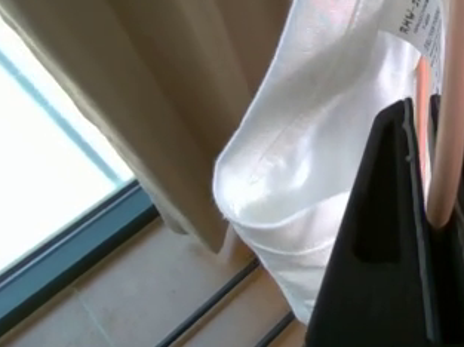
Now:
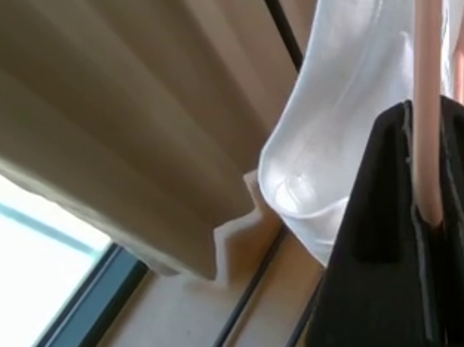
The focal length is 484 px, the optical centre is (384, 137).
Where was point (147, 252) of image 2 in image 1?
[165, 206]
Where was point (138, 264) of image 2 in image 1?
[151, 208]
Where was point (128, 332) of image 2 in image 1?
[118, 270]
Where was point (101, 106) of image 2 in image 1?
[177, 59]
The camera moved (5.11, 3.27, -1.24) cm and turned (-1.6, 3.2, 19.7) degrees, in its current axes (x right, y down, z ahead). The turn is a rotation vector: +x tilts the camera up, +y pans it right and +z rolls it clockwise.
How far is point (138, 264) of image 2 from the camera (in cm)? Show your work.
In image 1: (151, 208)
Lens distortion: small
Corrected for the turn = (151, 208) rotated by (1.6, -3.2, -19.7) degrees = (155, 277)
Disparity in x = 155 - 138 = 17 px
Pixels from centre = 155 - 384 = -229 px
Depth = (focal length * move right - pixels from centre * move ahead) / disparity = (484 * 5.11 - (-229) * (-1.24)) / 17 = (2473.24 - 283.96) / 17 = 2189.28 / 17 = 128.8 cm
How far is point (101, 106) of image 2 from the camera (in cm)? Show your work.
In image 1: (177, 59)
Lens distortion: small
Corrected for the turn = (177, 59) rotated by (1.6, -3.2, -19.7) degrees = (127, 124)
Disparity in x = 127 - 101 = 26 px
Pixels from centre = 127 - 384 = -257 px
Depth = (focal length * move right - pixels from centre * move ahead) / disparity = (484 * 5.11 - (-257) * (-1.24)) / 26 = (2473.24 - 318.68) / 26 = 2154.56 / 26 = 82.9 cm
